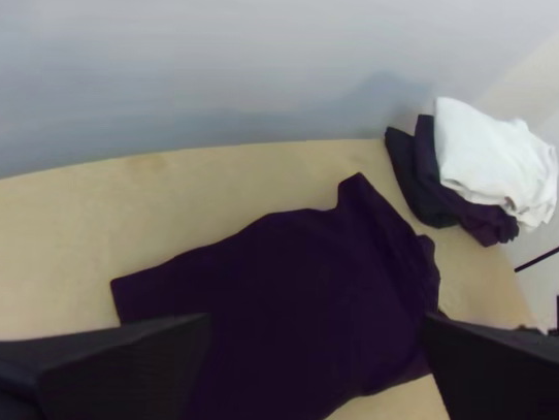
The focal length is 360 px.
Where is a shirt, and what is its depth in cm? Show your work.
Position in the image: (297, 310)
Opposite edges: (248, 225), (329, 414)
Size in the image = √((329 - 248)² + (414 - 225)²) = 206 px
Real size ≈ 18.9 cm
Depth = focal length × real size / size in the image = 360 × 18.9 / 206 = 33.0 cm
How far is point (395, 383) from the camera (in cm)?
35.1
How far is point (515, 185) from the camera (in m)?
0.514
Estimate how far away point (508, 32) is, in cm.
61.9
